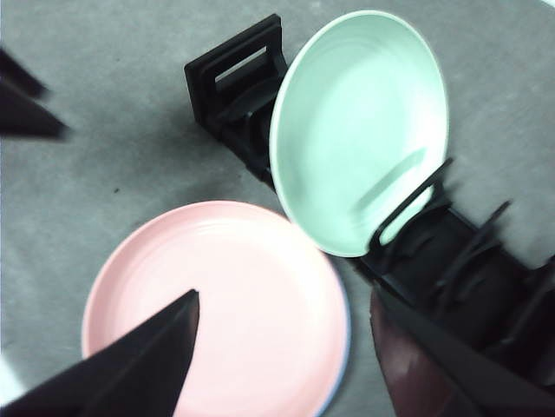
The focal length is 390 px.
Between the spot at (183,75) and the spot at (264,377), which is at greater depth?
spot at (183,75)
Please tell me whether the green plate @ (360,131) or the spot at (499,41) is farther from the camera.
spot at (499,41)
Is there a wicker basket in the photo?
No, there is no wicker basket in view.
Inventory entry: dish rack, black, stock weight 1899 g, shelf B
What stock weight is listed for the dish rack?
1899 g
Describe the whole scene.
A pale pink plate lies on a grey surface, with a bluish edge showing beneath its right side. A mint green plate rests in a black rack next to it. Dark, blurry gripper fingers appear along the bottom of the view.
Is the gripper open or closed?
It is open.
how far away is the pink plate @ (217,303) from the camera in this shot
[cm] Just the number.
34.0
